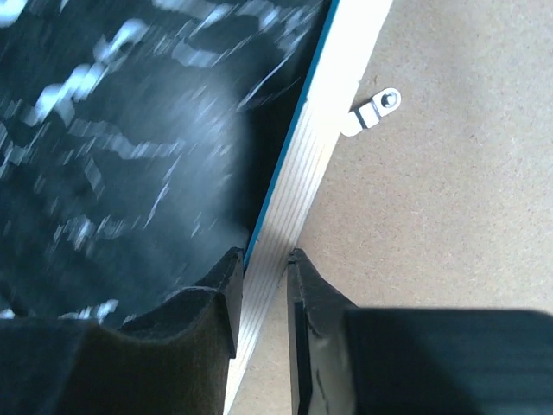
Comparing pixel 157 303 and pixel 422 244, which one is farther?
pixel 157 303

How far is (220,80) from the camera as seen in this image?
142 millimetres

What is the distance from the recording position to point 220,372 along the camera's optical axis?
0.306 ft

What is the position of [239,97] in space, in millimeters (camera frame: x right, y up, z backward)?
(-14, 42, -144)

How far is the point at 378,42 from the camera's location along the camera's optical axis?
13.1cm

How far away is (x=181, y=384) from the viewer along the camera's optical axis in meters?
0.058

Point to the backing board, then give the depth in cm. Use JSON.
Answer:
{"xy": [505, 173], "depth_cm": 14.5}

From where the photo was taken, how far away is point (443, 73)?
13.3cm

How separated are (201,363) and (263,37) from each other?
111mm

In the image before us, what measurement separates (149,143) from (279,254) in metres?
0.069

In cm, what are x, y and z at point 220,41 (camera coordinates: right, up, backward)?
(-2.0, 6.0, -13.6)

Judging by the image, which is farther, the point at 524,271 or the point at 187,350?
the point at 524,271

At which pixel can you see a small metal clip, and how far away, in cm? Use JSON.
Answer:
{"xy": [371, 111], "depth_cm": 13.8}

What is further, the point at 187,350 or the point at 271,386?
the point at 271,386

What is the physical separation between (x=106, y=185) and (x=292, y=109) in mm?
85

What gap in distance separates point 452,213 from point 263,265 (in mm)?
81

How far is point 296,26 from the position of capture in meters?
0.133

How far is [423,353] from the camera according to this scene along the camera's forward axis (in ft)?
0.101

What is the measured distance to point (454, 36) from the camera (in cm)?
13.0
